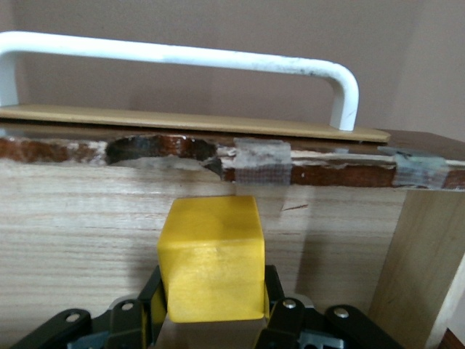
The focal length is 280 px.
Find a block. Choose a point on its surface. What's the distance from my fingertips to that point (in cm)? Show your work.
Where the fingertips would meet: pixel (215, 278), depth ≈ 16.4 cm
Block: pixel (211, 256), depth ≈ 12.7 cm
Forward = object depth - fingertip depth = 12.7 - 16.4 = -3.7 cm
Right of the fingertips ≈ 0.1 cm
Down from the fingertips ≈ -2.3 cm
Straight-line distance = √(forward² + right² + down²) = √((-3.7)² + 0.1² + (-2.3)²) = 4.4 cm
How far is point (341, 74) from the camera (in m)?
0.125
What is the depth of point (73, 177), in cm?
16.4
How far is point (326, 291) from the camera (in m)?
0.214
